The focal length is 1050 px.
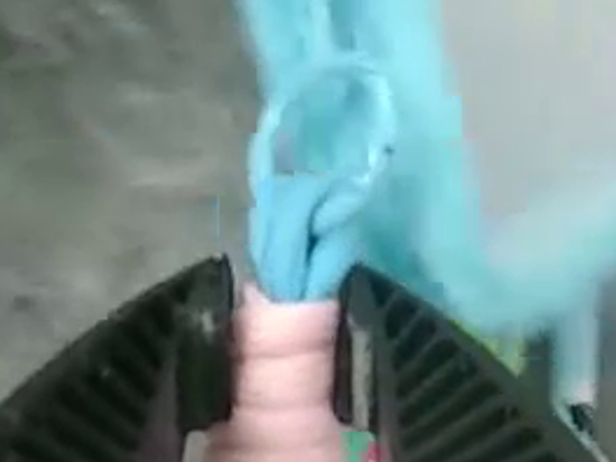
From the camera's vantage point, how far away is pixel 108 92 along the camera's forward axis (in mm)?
246

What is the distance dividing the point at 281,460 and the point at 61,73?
0.137 meters

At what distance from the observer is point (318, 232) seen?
5.45 inches

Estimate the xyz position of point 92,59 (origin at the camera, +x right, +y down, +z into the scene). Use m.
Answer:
(-0.050, -0.040, 0.246)

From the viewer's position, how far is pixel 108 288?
9.62 inches

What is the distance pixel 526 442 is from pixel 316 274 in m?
0.042

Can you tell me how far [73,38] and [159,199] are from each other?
4.3cm

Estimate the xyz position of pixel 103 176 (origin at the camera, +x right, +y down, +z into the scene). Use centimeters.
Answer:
(-4.7, -1.3, 24.5)

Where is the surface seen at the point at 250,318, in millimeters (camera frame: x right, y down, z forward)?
(-7, 11, 135)

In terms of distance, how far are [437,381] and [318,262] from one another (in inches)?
1.12

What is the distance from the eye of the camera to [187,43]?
0.821 feet

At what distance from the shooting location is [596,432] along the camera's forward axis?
0.888 ft

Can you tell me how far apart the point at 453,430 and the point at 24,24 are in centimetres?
17.1

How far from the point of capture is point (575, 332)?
10.57 inches

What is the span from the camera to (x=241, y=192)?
251 millimetres

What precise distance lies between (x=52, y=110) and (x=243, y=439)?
13.0 centimetres

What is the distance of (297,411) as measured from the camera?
13.6 centimetres

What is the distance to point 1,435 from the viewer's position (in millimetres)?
101
